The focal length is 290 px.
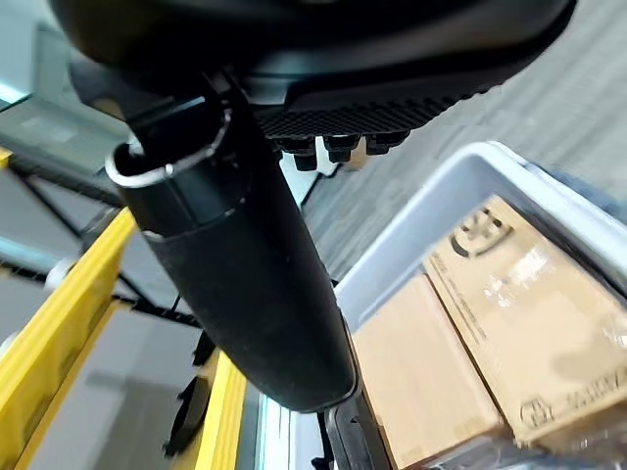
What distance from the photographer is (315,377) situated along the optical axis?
0.080 meters

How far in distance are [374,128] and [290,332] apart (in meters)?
0.051

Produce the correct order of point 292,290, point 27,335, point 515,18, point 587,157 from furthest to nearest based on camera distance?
1. point 587,157
2. point 27,335
3. point 292,290
4. point 515,18

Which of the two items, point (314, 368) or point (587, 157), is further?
point (587, 157)

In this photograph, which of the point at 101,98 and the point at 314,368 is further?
the point at 314,368

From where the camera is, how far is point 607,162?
0.660 meters

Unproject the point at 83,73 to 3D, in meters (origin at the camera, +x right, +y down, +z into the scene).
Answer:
(-0.035, -0.026, 0.046)

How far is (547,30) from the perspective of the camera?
0.041m

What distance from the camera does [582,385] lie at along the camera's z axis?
251 millimetres

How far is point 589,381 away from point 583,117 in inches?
31.70

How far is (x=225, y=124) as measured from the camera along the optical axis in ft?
0.164

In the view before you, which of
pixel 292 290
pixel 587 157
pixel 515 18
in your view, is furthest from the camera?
pixel 587 157

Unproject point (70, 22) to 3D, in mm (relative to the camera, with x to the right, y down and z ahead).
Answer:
(-34, -31, 41)

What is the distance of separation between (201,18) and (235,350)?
0.065 meters

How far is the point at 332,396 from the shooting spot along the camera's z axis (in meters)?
0.092

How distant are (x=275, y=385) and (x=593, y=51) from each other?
118.6 cm

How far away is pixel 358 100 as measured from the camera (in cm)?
5.4

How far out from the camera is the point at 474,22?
40mm

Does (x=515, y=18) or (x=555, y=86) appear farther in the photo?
(x=555, y=86)

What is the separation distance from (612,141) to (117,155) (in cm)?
96.5

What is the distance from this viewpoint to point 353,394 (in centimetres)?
10.1

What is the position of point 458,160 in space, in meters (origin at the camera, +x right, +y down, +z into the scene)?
(0.184, -0.107, 0.379)
